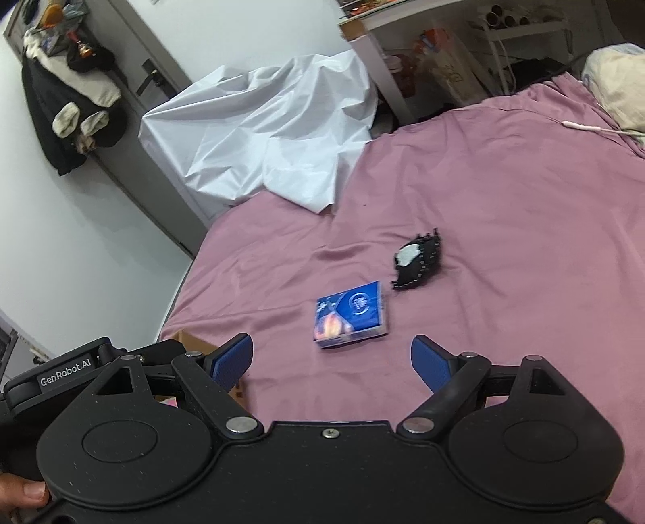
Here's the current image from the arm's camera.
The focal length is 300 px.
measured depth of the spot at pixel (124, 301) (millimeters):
1246
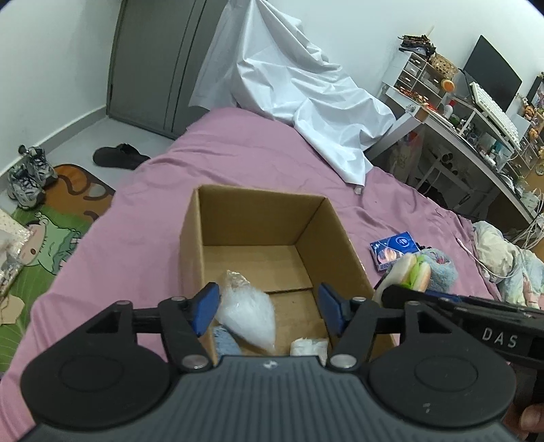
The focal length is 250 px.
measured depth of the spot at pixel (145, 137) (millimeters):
1202
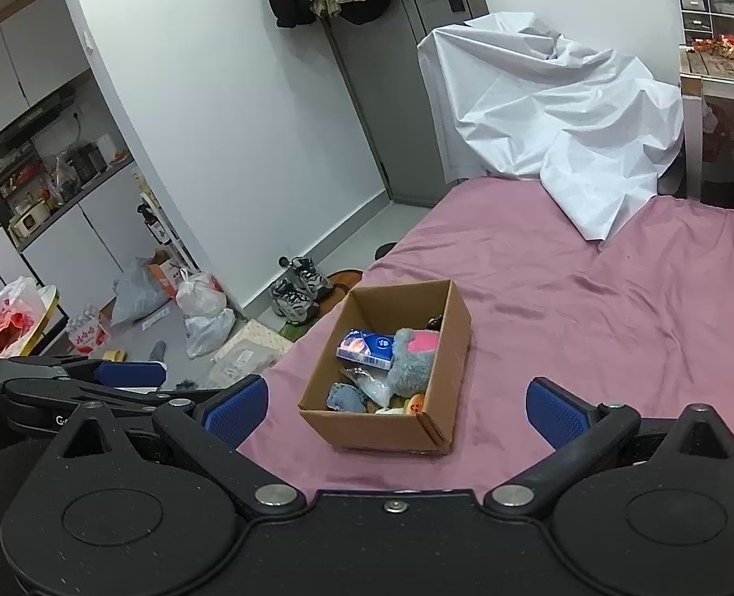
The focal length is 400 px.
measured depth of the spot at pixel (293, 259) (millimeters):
1722
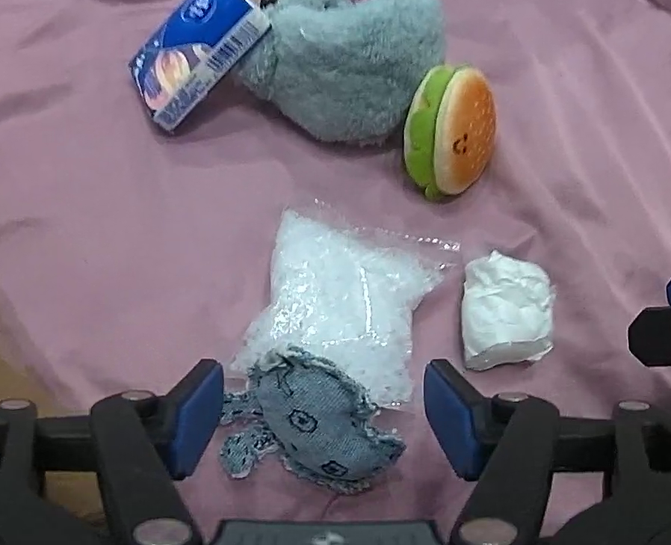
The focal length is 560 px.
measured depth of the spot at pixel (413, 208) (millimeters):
260
